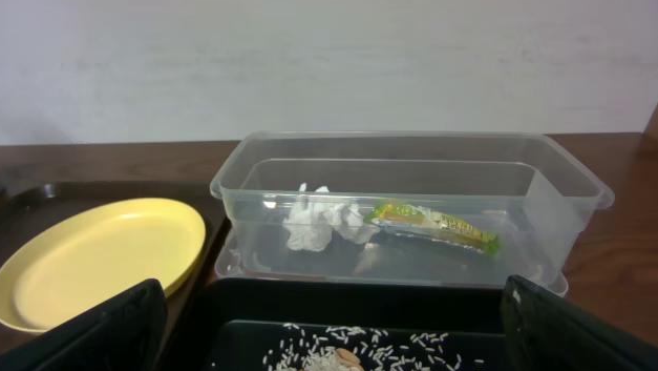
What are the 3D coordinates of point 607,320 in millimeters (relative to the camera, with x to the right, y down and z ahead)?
(228, 110, 278)

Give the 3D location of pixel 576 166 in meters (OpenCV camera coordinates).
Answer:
(0.208, -0.016, 0.285)

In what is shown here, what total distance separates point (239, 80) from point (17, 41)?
358 millimetres

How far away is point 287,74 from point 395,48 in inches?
7.01

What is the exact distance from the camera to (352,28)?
52.2cm

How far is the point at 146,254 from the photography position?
354 mm

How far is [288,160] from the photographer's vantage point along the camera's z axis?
383 millimetres

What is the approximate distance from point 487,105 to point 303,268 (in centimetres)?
44.5

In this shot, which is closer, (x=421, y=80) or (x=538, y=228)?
(x=538, y=228)

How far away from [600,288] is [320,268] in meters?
0.255

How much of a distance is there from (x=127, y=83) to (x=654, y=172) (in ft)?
2.702

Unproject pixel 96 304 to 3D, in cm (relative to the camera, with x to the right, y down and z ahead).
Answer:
(-20.7, 10.5, 29.9)

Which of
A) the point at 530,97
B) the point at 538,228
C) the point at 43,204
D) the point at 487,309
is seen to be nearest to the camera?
the point at 487,309

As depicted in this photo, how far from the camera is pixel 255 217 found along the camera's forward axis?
11.49 inches

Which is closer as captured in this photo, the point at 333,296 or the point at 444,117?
the point at 333,296

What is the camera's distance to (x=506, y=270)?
31.0 centimetres

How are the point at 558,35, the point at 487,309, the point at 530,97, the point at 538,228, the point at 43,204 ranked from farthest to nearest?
the point at 530,97 → the point at 558,35 → the point at 43,204 → the point at 538,228 → the point at 487,309

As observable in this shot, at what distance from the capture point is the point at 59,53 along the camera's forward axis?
0.547 meters

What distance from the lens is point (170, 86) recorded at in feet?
1.879

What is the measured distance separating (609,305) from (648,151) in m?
0.397

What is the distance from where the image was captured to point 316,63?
55.0cm

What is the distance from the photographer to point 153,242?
1.214ft

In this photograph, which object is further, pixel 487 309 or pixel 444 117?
pixel 444 117
